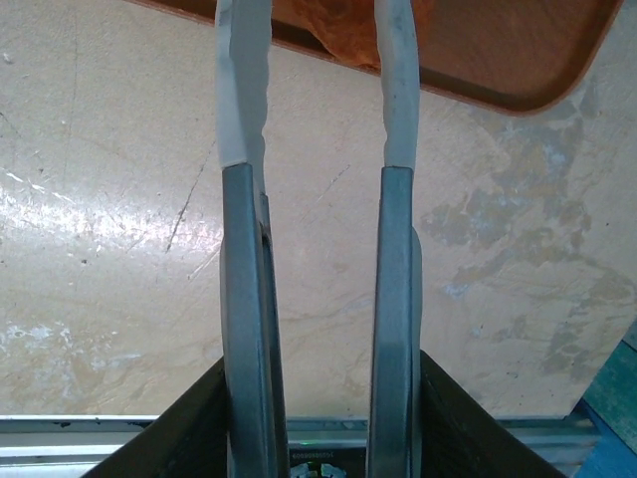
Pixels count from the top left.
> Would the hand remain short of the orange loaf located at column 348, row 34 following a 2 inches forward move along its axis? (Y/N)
Y
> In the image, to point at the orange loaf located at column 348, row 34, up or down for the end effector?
Up
